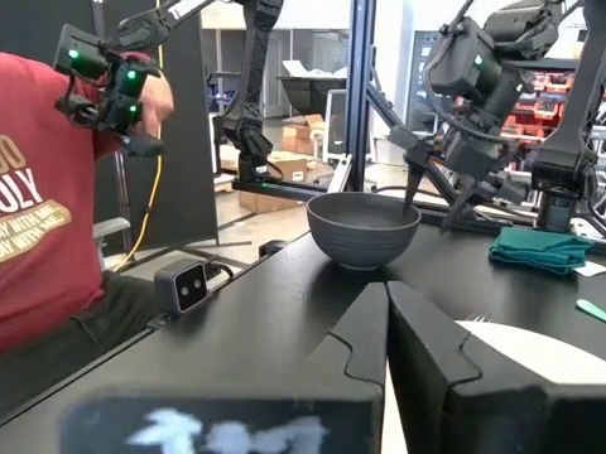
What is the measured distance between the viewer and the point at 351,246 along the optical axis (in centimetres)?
48.1

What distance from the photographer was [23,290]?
621 millimetres

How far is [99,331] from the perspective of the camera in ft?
2.287

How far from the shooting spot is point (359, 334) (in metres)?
0.071

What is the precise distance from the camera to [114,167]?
233.5 cm

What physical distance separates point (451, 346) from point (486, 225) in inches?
26.34

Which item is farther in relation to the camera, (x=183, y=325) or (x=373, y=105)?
(x=373, y=105)

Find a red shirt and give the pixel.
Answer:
(8, 216)

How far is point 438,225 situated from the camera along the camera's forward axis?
70.1 cm

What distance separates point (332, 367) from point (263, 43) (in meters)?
0.821

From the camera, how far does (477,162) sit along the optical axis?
0.438m

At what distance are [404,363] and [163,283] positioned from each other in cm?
37.3

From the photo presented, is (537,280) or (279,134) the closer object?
(537,280)

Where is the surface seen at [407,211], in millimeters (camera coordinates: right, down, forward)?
(145, -22, 548)

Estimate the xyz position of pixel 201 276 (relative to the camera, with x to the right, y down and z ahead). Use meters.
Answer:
(-0.108, 0.054, 0.449)

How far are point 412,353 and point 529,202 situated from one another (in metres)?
0.787

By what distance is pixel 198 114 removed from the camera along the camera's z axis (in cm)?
248.8
